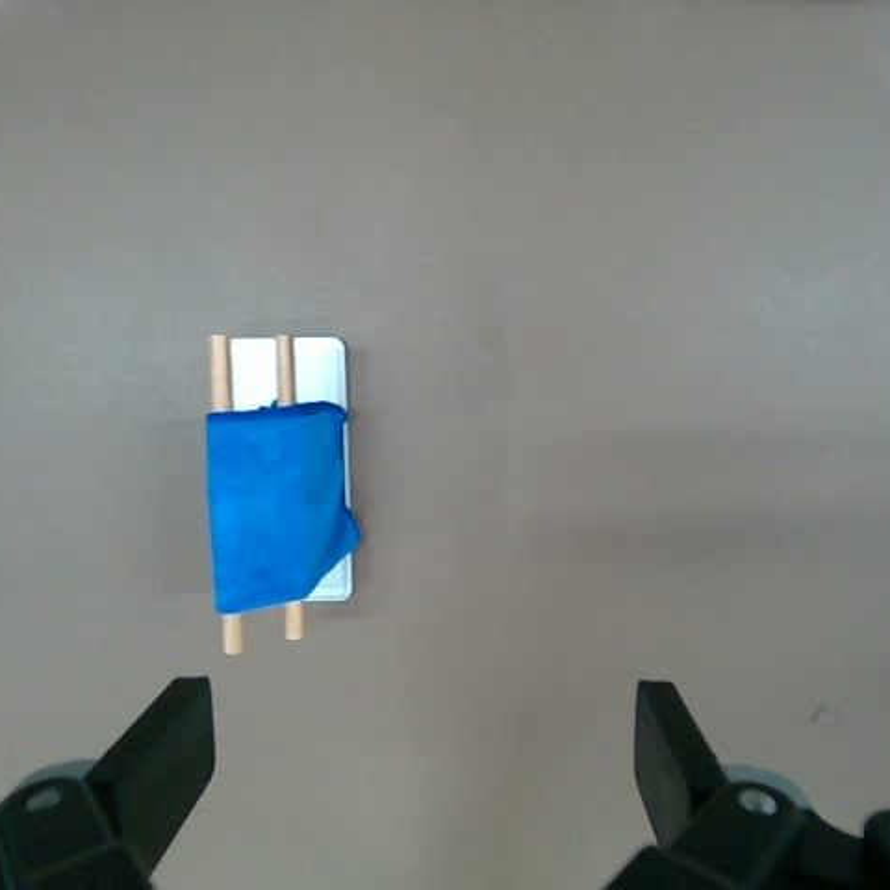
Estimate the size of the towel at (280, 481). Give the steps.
True size ≈ 15.1 cm
Endpoints: (276, 407), (289, 601)
Size in pixels = sqrt((289 - 276)^2 + (601 - 407)^2) = 194 px
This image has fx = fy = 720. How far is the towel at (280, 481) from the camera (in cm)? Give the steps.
Depth = focal length * true size / size in pixels = 720 * 15.1 / 194 = 56.0 cm
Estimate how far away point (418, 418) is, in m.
0.660
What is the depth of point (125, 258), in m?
0.641
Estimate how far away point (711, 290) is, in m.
0.653
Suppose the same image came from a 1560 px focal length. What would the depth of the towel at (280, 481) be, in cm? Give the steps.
Depth = focal length * true size / size in pixels = 1560 * 15.1 / 194 = 121.4 cm
